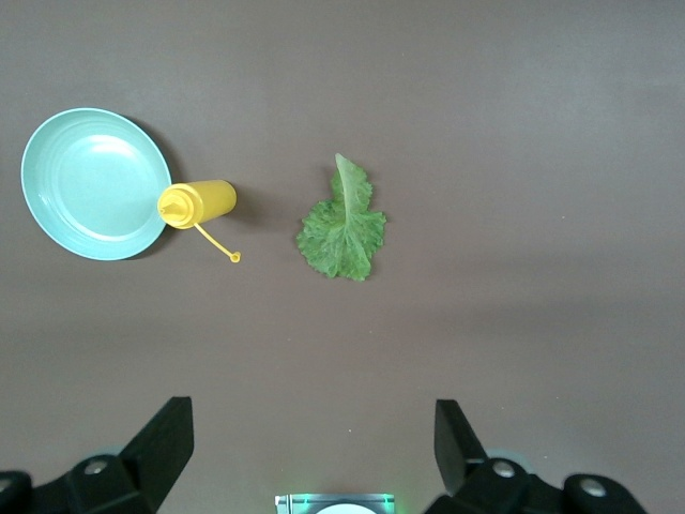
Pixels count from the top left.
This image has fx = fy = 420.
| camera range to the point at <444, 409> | 14 cm. |
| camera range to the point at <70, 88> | 54 cm. |
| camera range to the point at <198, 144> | 55 cm. |
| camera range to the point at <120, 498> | 9 cm. |
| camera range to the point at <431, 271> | 59 cm. |
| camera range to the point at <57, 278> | 60 cm. |
